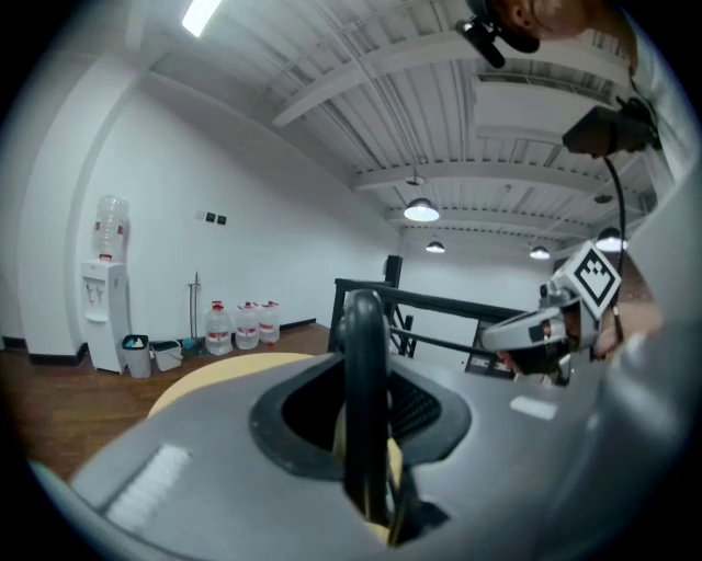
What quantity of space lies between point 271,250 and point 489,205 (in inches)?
172.63

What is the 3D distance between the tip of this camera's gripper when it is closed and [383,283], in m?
1.608

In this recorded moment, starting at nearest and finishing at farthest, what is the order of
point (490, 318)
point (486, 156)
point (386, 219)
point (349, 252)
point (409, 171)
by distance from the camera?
point (490, 318)
point (486, 156)
point (409, 171)
point (349, 252)
point (386, 219)

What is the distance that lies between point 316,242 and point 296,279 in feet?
2.153

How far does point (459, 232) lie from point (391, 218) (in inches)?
102.98

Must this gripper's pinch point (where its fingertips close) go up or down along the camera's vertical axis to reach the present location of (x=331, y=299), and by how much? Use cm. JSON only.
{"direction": "down", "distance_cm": 37.5}

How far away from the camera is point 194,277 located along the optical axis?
1.212 meters

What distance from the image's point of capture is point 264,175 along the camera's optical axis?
1613 mm

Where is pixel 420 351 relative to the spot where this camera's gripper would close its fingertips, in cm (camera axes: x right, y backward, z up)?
(247.2, -515.1, -255.4)

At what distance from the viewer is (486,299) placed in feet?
14.543

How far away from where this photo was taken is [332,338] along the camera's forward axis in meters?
1.079

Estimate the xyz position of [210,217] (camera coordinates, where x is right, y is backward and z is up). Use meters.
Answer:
(-1.328, -1.253, 0.567)

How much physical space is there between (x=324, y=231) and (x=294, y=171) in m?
1.008

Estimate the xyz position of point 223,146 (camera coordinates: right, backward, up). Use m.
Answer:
(-1.248, -1.137, 1.294)

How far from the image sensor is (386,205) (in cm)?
428.7

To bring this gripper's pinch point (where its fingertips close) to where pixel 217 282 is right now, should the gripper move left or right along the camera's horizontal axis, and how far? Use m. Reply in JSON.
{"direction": "left", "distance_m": 1.338}

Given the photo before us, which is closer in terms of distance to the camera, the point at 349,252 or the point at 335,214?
the point at 335,214

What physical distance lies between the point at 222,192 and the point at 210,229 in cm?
38.9

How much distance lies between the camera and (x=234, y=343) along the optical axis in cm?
155.4

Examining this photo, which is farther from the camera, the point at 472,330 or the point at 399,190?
the point at 472,330

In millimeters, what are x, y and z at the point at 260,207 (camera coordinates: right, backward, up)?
(-1010, -1670, 788)

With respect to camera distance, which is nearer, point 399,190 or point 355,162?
point 355,162

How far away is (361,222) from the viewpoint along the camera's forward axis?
11.445 feet

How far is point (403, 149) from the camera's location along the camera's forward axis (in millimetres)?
2013

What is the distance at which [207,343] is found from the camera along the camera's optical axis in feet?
4.113

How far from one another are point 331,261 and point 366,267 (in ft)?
4.443

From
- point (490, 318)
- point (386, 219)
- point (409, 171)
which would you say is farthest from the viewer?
point (386, 219)
